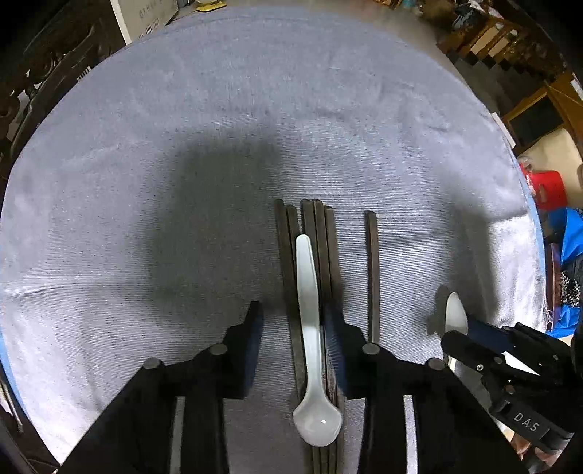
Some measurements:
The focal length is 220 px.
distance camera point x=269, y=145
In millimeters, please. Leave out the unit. 143
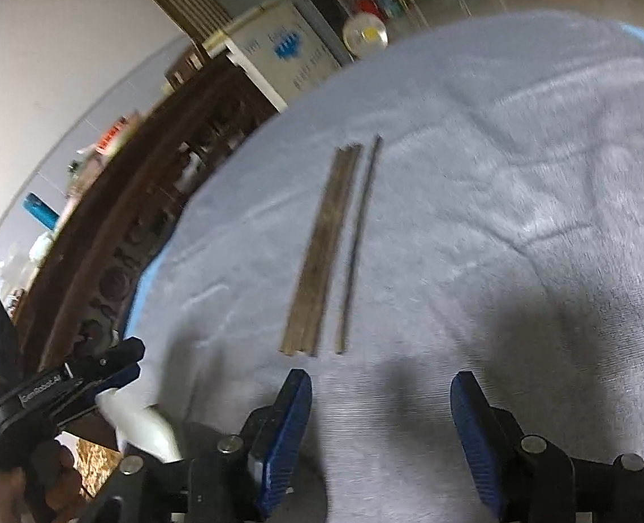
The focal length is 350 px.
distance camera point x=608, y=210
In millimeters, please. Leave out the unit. 156
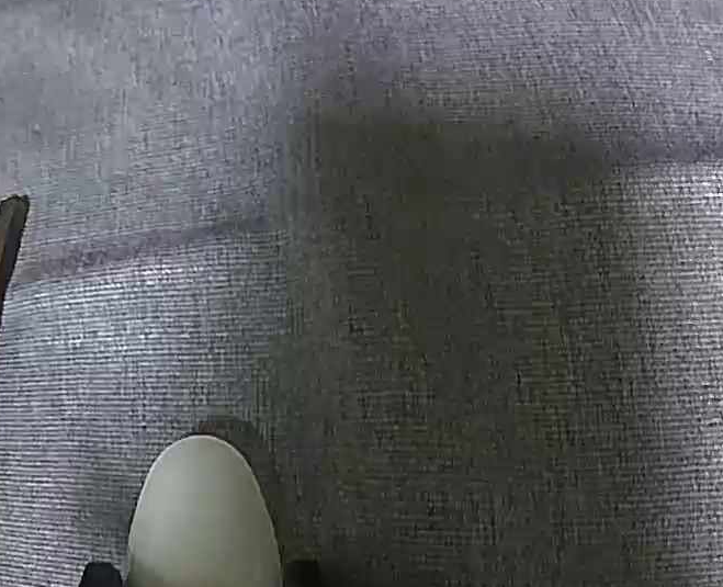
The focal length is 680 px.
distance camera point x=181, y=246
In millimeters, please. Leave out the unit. 150
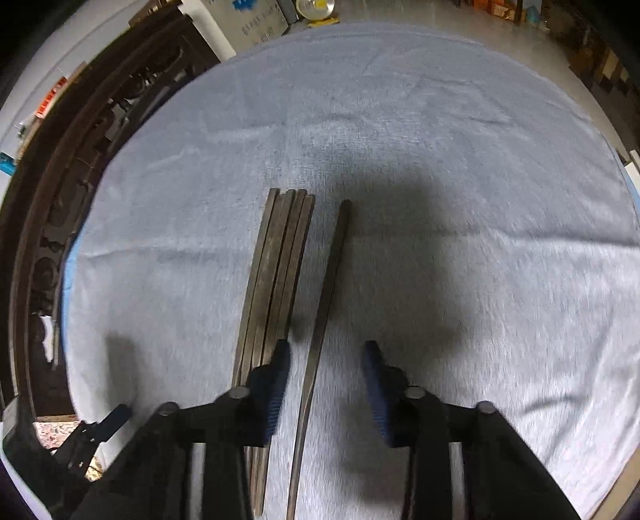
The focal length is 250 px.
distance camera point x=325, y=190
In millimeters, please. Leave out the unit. 159
